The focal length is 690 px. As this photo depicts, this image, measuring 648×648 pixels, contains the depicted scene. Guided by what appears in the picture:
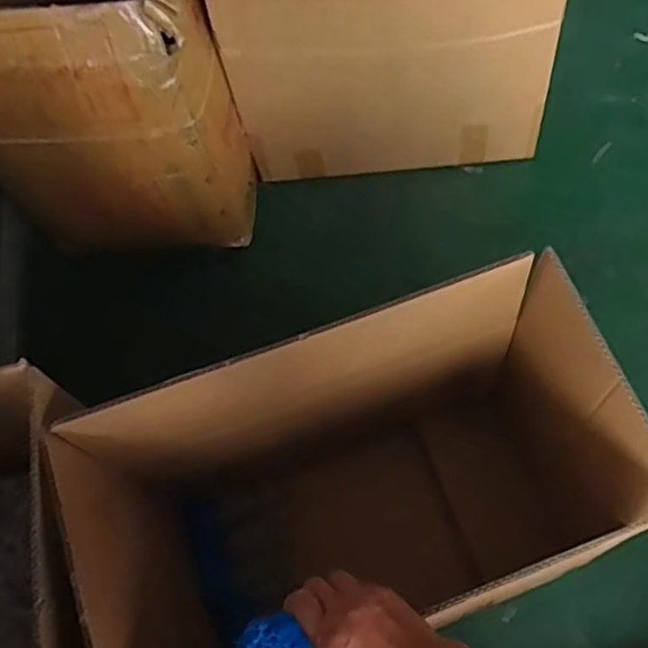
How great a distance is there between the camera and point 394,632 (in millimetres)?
503

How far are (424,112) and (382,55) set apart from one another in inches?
5.51

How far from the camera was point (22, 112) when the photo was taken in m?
1.012

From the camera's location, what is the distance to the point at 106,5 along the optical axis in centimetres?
91.0

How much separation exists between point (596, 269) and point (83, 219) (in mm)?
884

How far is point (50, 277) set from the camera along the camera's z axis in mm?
1264

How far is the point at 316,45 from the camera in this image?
110.3 cm

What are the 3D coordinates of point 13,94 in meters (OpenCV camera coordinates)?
(-0.389, -0.286, 0.972)

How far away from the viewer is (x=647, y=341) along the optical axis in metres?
1.122

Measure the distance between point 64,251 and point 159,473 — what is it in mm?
511

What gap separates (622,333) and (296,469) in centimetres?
59.9

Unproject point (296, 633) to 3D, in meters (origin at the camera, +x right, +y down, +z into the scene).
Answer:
(-0.020, 0.244, 0.520)

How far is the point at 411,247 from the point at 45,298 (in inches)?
25.69

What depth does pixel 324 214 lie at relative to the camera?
131.1 cm

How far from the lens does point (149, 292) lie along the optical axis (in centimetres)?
131.5

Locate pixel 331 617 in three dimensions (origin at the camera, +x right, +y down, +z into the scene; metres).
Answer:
(0.007, 0.231, 0.517)

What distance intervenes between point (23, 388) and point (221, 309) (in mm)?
614

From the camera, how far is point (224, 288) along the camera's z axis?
51.95 inches
